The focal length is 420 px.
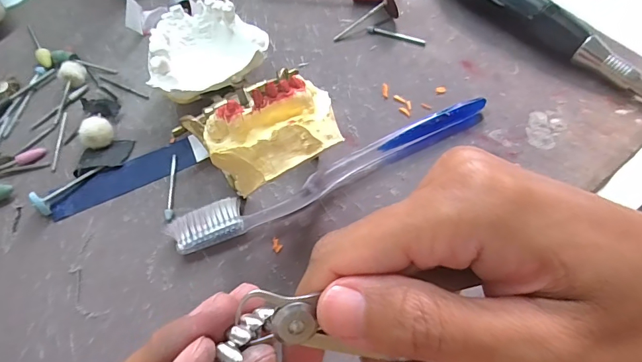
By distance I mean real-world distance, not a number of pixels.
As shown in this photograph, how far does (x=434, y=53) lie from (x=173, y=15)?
0.169m

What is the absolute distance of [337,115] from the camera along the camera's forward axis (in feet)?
0.853

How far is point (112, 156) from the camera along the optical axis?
0.249 m

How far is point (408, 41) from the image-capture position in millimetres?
286

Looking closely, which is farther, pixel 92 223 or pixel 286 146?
pixel 92 223

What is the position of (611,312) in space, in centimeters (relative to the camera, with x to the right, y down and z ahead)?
(6.9, 3.1, 10.0)

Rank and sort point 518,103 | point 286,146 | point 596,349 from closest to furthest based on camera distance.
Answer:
1. point 596,349
2. point 286,146
3. point 518,103

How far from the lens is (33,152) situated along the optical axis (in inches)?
10.06

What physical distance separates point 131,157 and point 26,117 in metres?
0.087

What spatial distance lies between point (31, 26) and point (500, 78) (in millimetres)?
335

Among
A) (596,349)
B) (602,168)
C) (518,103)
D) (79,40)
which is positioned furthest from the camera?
(79,40)

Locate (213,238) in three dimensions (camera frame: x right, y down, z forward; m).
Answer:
(-0.056, 0.030, 0.216)

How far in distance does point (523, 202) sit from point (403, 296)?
0.039 m

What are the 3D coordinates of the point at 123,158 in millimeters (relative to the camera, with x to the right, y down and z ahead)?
(-118, -14, 250)

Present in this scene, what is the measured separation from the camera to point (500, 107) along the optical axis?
0.832 feet

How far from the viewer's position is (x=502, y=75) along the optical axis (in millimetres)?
266

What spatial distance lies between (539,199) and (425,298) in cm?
3.8

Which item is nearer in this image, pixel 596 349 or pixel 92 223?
pixel 596 349

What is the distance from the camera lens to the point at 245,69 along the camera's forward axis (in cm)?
24.3

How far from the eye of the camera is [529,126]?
0.247 metres

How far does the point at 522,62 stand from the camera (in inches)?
10.70

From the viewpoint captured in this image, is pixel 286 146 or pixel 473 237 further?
pixel 286 146
